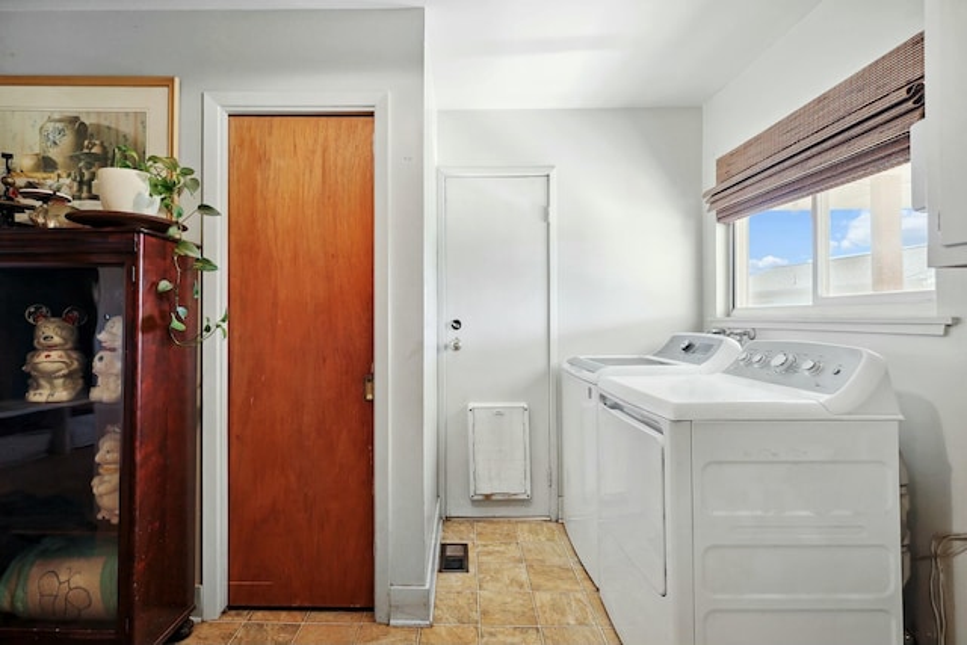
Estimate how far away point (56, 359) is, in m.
1.610
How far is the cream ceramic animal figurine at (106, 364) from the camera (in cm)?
159.4
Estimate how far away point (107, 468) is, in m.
1.577
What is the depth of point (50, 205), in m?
1.658
